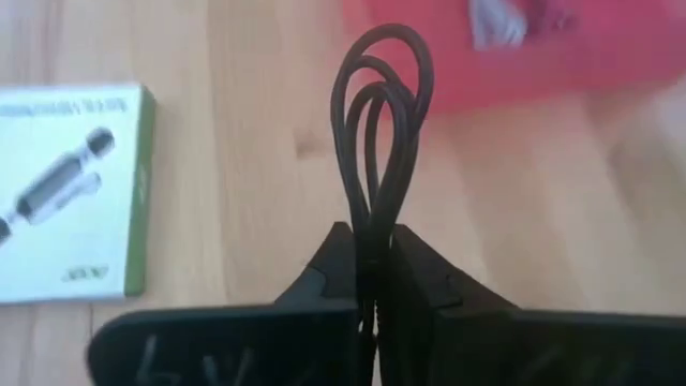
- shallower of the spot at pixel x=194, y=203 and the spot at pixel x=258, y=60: The spot at pixel x=194, y=203
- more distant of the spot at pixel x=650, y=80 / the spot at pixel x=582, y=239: The spot at pixel x=650, y=80
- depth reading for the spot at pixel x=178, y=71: 8.9 in
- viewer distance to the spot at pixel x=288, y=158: 8.2 in
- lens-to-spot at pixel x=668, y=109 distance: 9.1 in
